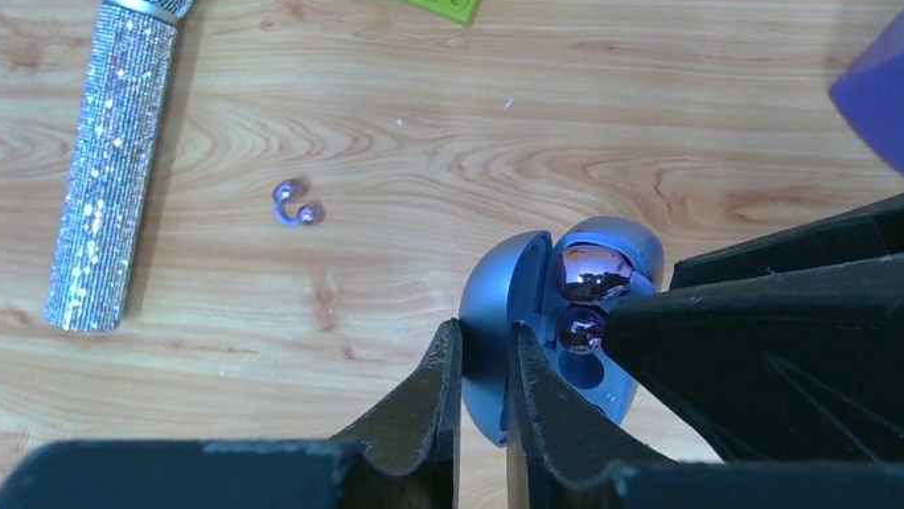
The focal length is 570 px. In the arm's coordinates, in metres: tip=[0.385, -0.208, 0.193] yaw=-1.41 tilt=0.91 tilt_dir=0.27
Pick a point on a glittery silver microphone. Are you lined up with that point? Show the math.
Glittery silver microphone: pixel (126, 53)
Spot straight below the gripper: (529, 306)
Gap right in the image ~ -0.224 m
Gap up in the image ~ 0.139 m
Image right, in the arm's axes = (cos(yaw), sin(yaw)) = (cos(-1.41), sin(-1.41)) = (0.160, -0.987)
Image up, in the arm's axes = (-sin(yaw), cos(yaw)) = (0.987, 0.160)
Move = gap right * image right + gap up * image up = -0.224 * (0.160, -0.987) + 0.139 * (0.987, 0.160) = (0.101, 0.243) m
Target = tip + move = (0.385, -0.208) + (0.101, 0.243) = (0.486, 0.035) m
Distance to move = sqrt(0.101**2 + 0.243**2) = 0.263 m
Lined up (within 0.02 m)? 0.263 >= 0.02, so no
